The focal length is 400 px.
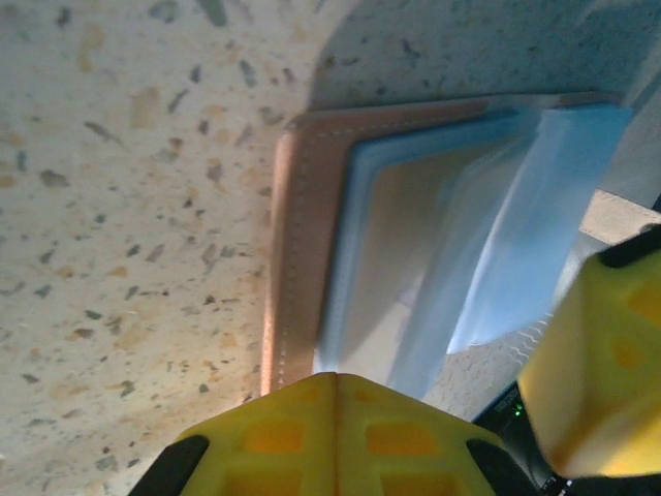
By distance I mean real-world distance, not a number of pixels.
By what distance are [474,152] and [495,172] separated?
1.9cm

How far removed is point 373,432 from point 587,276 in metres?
0.050

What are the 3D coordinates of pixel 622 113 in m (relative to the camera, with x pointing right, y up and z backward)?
(0.125, 0.058, -0.171)

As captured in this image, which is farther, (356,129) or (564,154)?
(564,154)

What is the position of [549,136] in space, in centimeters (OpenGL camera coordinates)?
(7.5, 3.8, -13.6)

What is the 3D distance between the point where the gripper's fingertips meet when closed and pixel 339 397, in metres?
0.017

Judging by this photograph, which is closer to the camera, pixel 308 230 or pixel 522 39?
pixel 308 230

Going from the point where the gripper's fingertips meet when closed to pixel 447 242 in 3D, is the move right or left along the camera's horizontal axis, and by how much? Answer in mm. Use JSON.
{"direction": "right", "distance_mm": 32}

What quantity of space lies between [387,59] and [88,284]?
0.061 m

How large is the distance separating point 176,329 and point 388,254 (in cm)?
5.1

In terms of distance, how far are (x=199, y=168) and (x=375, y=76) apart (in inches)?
1.42

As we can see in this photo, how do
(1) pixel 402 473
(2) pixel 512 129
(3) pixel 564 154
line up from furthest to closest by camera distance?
1. (3) pixel 564 154
2. (2) pixel 512 129
3. (1) pixel 402 473

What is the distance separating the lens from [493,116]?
0.104 metres

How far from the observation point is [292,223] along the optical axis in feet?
0.240

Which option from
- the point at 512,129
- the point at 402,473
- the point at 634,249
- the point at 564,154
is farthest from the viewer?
the point at 564,154

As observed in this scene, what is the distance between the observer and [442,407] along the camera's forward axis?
0.241 m

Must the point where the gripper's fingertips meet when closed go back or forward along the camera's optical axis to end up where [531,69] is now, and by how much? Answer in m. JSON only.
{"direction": "forward", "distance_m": 0.017}

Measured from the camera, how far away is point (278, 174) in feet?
0.222

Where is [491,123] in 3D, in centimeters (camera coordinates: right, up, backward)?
(4.1, 3.1, -10.1)

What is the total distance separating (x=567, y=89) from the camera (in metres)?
0.134

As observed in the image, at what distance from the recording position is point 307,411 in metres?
0.072

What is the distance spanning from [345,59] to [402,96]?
0.72 inches

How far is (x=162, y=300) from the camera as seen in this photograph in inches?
2.55

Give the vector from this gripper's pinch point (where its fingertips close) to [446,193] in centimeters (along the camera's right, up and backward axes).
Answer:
(2.8, 4.8, -0.9)

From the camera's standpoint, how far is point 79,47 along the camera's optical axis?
0.042 m

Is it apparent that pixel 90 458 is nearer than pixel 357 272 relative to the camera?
Yes

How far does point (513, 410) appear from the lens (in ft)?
1.256
